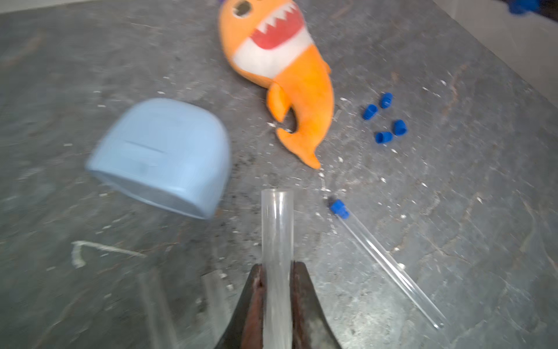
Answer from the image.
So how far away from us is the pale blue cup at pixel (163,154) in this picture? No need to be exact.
14 centimetres from the camera.
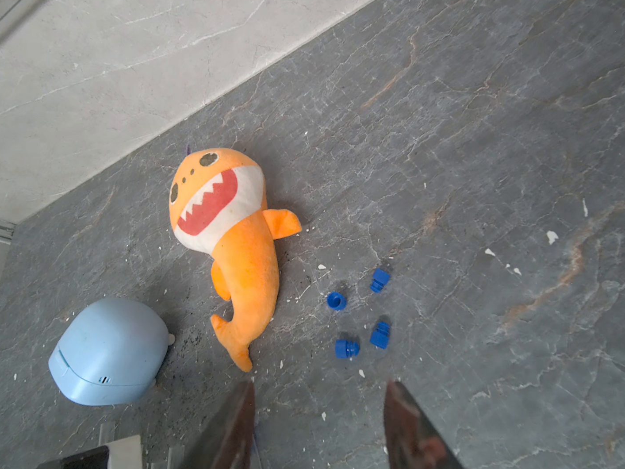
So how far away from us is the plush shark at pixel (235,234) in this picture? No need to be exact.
30 centimetres from the camera.
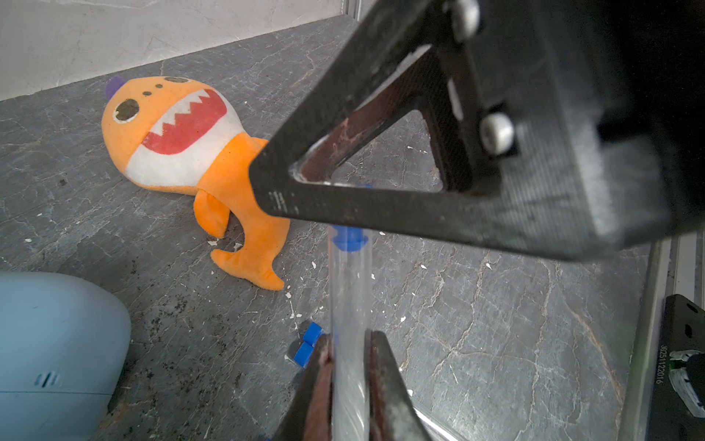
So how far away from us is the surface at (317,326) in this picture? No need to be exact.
21 centimetres from the camera.
